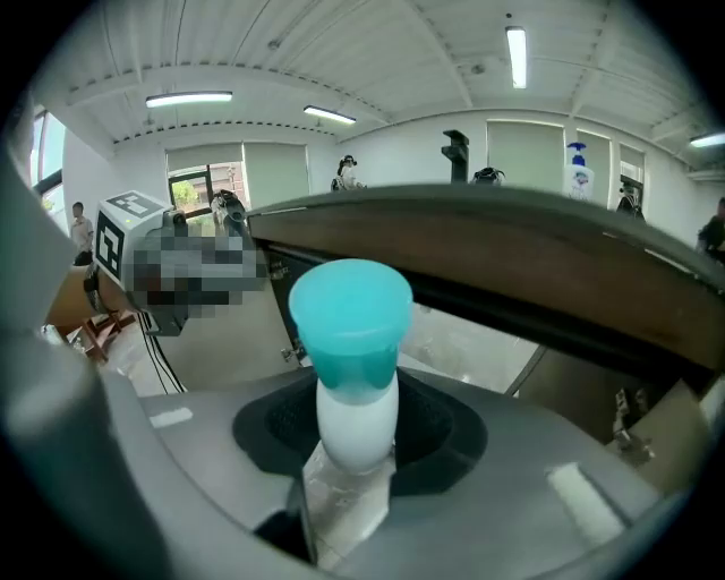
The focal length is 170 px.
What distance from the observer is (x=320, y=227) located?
0.203 m

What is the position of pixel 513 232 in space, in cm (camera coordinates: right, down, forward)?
(9.4, -3.2, 8.5)

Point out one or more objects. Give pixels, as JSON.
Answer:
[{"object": "white bottle", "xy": [354, 341]}]

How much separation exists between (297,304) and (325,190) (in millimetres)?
5712

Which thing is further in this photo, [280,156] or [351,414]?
[280,156]

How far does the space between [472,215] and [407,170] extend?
4579mm

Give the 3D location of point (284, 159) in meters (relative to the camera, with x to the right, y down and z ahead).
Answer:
(-2.102, -3.373, 3.786)

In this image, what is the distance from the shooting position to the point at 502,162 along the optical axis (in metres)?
2.371

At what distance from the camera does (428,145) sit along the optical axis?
3.090m

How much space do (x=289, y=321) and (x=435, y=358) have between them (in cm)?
75.9

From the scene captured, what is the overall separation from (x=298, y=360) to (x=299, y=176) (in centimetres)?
522.0

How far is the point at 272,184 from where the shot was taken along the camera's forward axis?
3.812 metres

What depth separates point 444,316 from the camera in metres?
1.149

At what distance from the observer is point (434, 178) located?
131.48 inches

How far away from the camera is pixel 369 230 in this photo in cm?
15.8

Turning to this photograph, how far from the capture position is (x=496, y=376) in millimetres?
669

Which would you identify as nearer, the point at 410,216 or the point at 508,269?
the point at 508,269

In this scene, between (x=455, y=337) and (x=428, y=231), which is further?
(x=455, y=337)
